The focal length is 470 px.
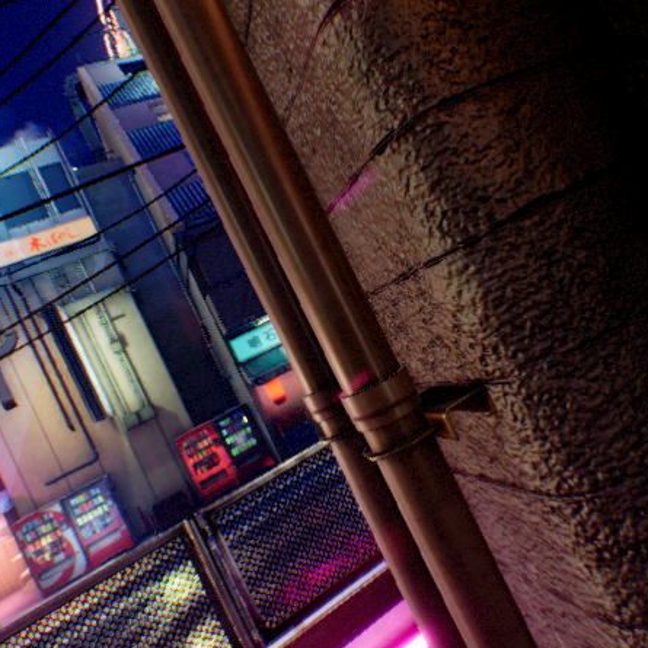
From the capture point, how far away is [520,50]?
134 cm

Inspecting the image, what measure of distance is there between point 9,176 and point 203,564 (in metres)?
15.4

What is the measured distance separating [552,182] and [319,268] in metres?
0.74

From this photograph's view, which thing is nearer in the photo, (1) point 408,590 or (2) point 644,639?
(2) point 644,639

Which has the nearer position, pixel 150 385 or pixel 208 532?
pixel 208 532

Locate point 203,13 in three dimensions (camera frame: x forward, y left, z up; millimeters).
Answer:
(1436, 373, 972)

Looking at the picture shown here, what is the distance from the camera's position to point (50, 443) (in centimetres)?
1415

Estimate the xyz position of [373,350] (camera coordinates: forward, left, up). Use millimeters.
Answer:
(1438, -158, -77)

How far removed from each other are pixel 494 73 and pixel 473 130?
0.19 meters

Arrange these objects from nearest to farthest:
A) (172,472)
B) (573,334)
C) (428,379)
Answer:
(573,334) < (428,379) < (172,472)

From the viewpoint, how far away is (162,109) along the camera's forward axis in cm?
1835

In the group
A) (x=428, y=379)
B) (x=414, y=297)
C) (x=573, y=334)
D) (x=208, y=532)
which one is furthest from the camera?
(x=208, y=532)

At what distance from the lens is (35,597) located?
13.5 meters

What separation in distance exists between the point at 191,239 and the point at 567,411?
12.9m

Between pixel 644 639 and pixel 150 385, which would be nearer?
pixel 644 639

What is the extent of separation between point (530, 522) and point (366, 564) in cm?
300

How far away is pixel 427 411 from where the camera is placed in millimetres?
1499

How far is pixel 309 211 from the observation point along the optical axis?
1.44 meters

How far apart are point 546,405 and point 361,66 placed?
114cm

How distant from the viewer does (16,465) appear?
13867 mm

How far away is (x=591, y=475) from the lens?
131 cm

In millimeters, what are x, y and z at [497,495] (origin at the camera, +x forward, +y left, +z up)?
(1688, -635, -620)

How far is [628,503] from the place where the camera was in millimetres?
1297
